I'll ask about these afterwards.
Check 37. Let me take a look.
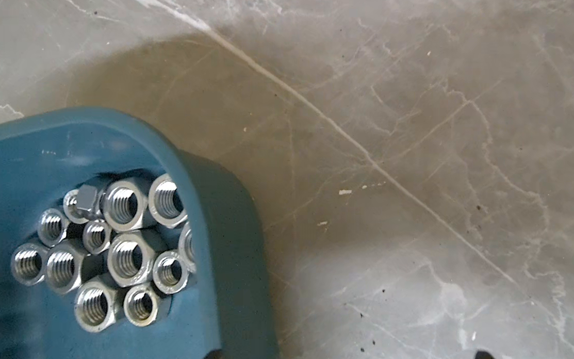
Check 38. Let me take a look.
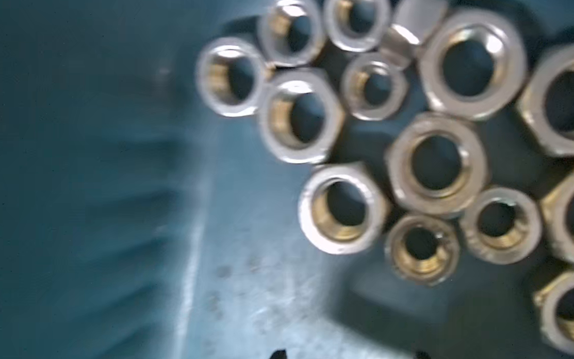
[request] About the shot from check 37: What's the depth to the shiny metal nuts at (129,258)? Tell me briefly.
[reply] Estimated at 190 millimetres.
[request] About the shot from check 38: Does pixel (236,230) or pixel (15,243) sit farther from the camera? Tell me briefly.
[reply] Pixel (236,230), it's more distant.
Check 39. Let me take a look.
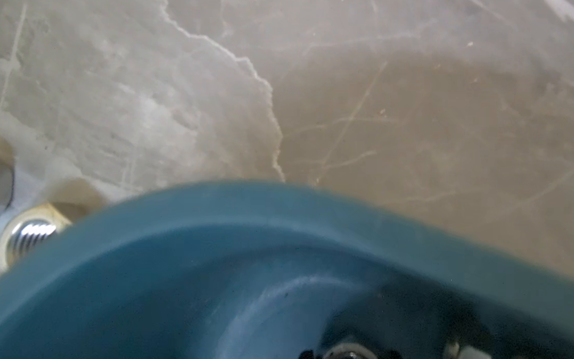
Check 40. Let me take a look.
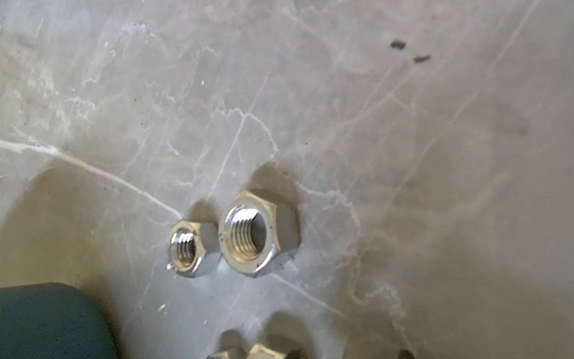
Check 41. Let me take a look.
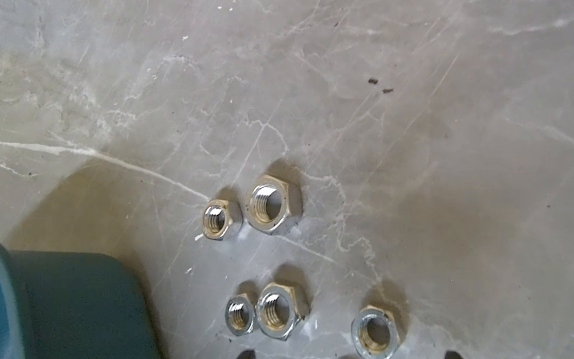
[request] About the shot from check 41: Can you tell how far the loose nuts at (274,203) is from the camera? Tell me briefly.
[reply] The depth is 175 millimetres.
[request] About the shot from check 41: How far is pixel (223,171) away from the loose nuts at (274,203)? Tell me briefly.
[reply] Estimated: 38 millimetres.
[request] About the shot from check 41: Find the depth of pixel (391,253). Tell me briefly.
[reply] 143 millimetres from the camera.
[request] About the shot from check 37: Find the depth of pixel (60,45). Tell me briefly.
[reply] That's 230 millimetres.
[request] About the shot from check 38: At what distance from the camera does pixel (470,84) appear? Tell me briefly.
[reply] Its depth is about 88 millimetres.
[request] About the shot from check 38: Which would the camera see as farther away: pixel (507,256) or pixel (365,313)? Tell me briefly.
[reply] Farther: pixel (365,313)
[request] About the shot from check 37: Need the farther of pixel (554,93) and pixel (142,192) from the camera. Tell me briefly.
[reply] Pixel (142,192) sits farther back.
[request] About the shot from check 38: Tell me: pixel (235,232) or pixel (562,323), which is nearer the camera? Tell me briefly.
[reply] pixel (562,323)
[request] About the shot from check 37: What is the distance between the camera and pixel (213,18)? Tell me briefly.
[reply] Estimated at 195 millimetres.
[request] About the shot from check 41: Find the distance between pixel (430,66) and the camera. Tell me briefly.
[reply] I'd say 144 millimetres.
